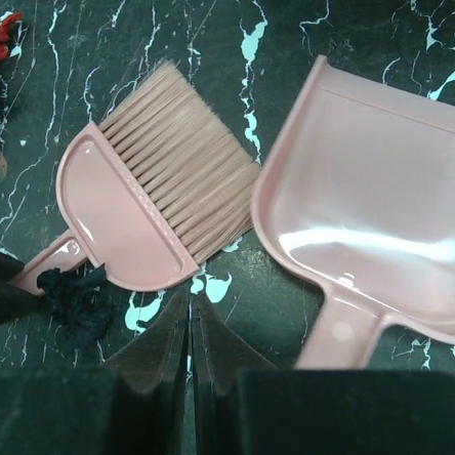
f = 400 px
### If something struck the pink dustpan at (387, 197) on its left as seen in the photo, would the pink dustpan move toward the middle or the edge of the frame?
The edge.

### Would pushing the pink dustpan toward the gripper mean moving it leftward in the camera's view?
Yes.

